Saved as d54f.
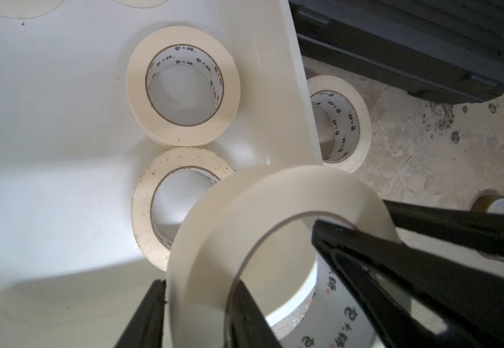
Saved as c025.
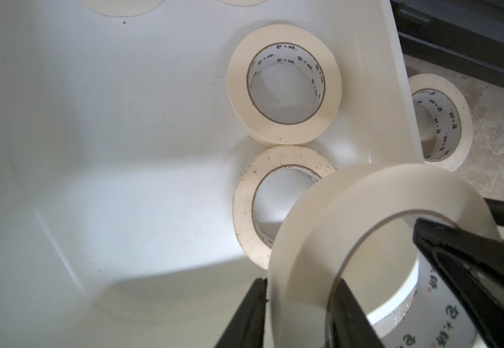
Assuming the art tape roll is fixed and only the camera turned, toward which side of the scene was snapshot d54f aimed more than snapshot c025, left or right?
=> right
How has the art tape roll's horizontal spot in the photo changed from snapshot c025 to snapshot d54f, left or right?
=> left
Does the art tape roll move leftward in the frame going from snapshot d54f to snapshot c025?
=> no
